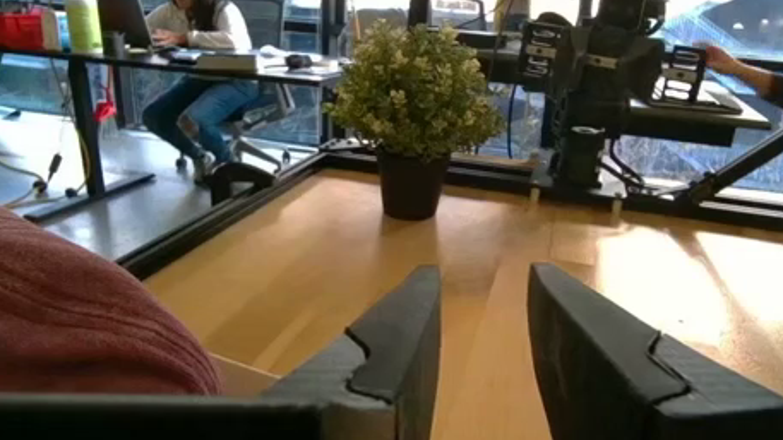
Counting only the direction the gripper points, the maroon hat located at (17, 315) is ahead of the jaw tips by 30 millimetres.
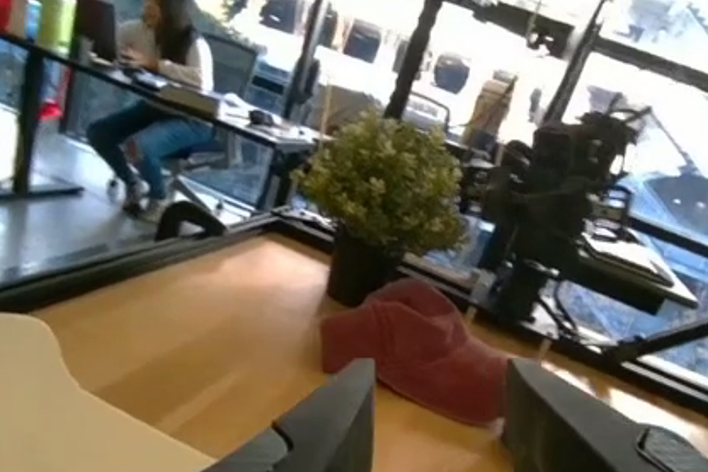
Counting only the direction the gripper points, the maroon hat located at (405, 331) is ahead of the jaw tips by 374 millimetres.
